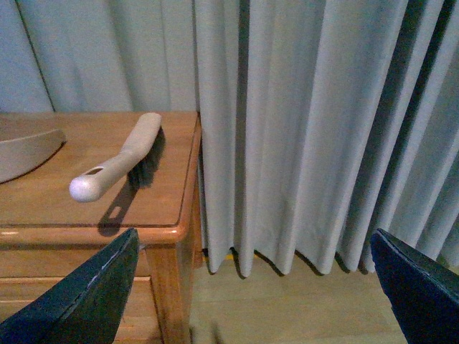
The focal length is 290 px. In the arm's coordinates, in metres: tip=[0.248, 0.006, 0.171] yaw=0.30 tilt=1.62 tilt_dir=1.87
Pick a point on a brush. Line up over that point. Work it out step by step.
Brush: at (138, 158)
Going straight down, the gripper lands: below the picture
Error right in the picture ~ -0.126 m
Error up in the picture ~ 0.255 m
Picture right, in the arm's axes = (cos(yaw), sin(yaw)) = (cos(0.30), sin(0.30)) = (0.955, 0.296)
Picture up, in the arm's axes = (-sin(yaw), cos(yaw)) = (-0.296, 0.955)
Move = error right * picture right + error up * picture up = -0.126 * (0.955, 0.296) + 0.255 * (-0.296, 0.955) = (-0.196, 0.206) m
Goal = tip + move = (0.248, 0.006) + (-0.196, 0.206) = (0.052, 0.212) m
Distance to move = sqrt((-0.196)**2 + 0.206**2) = 0.284 m
Lined up already (within 0.02 m)? 0.284 >= 0.02, so no
